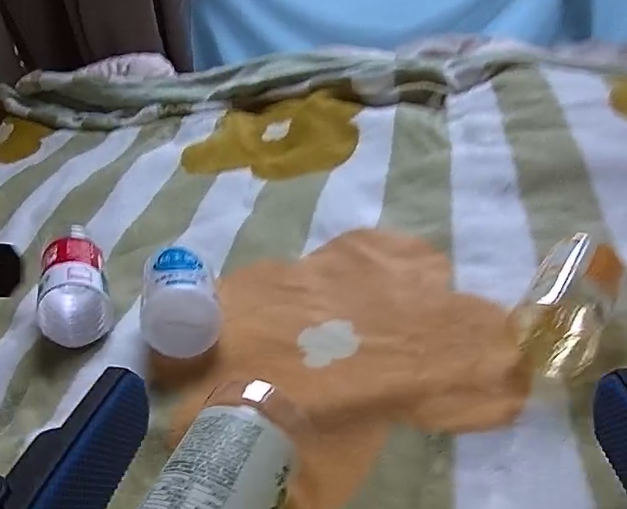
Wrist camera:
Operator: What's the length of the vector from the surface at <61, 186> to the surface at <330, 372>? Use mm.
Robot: approx. 510mm
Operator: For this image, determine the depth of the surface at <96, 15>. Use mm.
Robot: approx. 1035mm
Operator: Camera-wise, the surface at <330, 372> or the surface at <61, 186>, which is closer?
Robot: the surface at <330, 372>
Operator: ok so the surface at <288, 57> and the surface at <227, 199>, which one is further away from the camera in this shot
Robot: the surface at <288, 57>
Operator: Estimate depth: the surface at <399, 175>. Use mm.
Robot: approx. 561mm
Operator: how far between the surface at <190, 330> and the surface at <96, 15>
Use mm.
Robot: approx. 974mm
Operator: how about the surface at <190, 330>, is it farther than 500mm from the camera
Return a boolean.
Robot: false
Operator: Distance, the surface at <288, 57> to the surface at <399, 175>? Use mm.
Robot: approx. 388mm
